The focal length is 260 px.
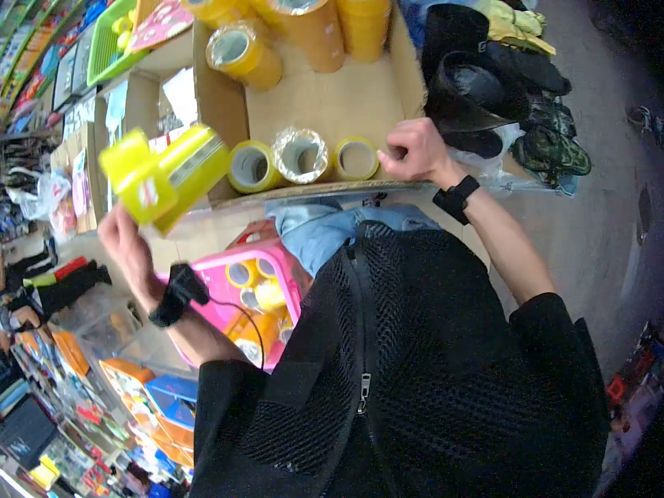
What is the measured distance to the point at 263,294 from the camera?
78.2cm

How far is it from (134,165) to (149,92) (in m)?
0.592

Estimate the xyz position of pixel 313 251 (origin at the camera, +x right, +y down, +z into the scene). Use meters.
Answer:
(-0.041, 0.005, 0.568)

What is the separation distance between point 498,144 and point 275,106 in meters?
0.531

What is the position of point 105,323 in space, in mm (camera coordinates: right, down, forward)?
(-1771, 611, 1384)

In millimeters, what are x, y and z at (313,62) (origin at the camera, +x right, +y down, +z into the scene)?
(-29, -431, 478)

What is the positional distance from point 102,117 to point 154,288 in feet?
2.458

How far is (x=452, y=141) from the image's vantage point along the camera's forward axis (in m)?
0.456

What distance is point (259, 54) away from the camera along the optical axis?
1.483 feet

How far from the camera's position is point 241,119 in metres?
0.504

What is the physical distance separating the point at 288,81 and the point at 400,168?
395 millimetres

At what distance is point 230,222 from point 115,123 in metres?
0.882

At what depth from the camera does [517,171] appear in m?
0.484

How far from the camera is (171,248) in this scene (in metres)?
1.492

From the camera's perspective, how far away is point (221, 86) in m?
0.422

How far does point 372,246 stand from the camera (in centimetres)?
32.9

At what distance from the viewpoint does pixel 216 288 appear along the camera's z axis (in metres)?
0.974
